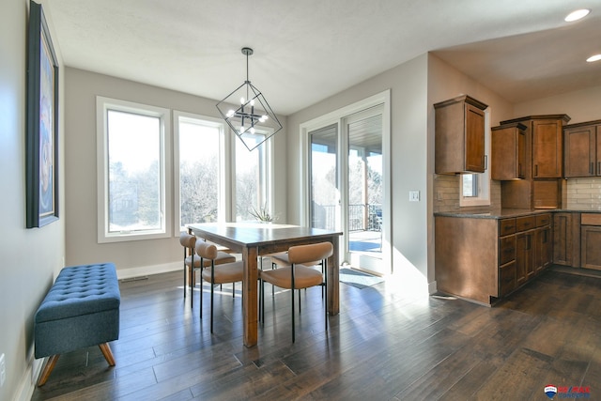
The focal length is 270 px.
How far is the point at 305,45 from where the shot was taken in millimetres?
3051

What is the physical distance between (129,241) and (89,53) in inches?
96.1

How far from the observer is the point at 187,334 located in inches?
89.2

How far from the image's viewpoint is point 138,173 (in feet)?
13.5

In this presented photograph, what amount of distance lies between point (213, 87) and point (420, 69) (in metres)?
2.95

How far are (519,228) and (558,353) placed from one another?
1643 millimetres

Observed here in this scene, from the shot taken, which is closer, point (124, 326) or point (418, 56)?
point (124, 326)

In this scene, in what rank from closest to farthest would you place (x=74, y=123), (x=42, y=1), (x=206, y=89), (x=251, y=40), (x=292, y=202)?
1. (x=42, y=1)
2. (x=251, y=40)
3. (x=74, y=123)
4. (x=206, y=89)
5. (x=292, y=202)

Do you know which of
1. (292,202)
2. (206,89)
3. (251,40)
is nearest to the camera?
(251,40)

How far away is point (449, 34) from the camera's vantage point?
9.27 ft

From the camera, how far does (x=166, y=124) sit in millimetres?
4246

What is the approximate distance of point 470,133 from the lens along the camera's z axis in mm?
3199

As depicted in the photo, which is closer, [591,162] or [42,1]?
[42,1]

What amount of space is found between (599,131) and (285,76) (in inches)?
186

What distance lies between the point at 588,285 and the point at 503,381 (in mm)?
3093

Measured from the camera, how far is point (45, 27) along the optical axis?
6.84 feet

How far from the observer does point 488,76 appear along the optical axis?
12.6 feet

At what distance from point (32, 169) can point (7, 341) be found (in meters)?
1.00

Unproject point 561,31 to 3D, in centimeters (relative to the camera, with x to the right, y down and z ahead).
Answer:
(268, -174, 280)

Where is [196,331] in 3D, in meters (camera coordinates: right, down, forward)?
(-0.88, 1.12, 2.31)

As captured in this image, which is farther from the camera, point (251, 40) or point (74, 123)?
point (74, 123)

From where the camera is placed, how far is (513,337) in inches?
86.7

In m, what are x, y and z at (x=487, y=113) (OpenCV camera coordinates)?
(2.95, -1.37, 4.28)
